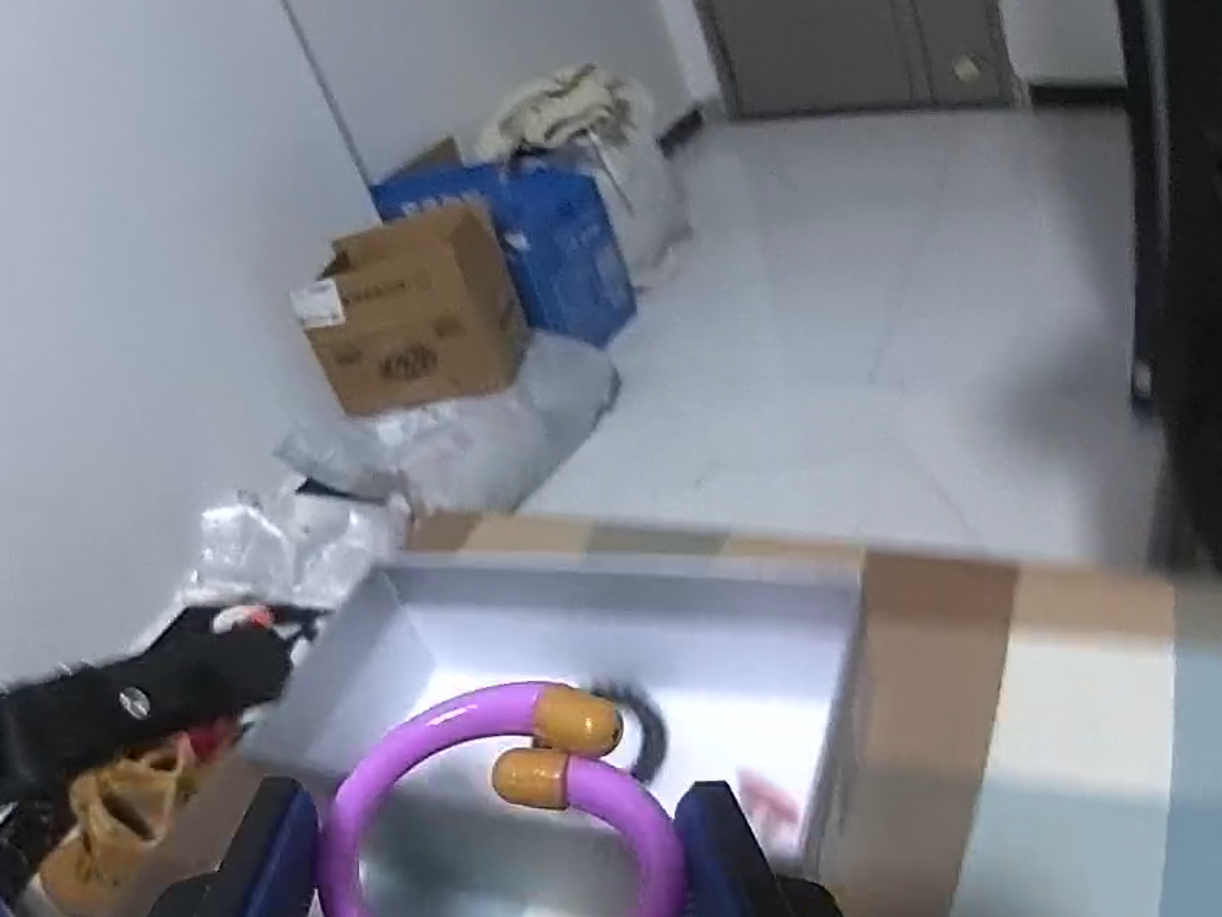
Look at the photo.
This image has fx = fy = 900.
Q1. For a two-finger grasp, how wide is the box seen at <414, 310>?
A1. approx. 28.9 cm

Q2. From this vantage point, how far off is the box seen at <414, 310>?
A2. approx. 113.7 cm

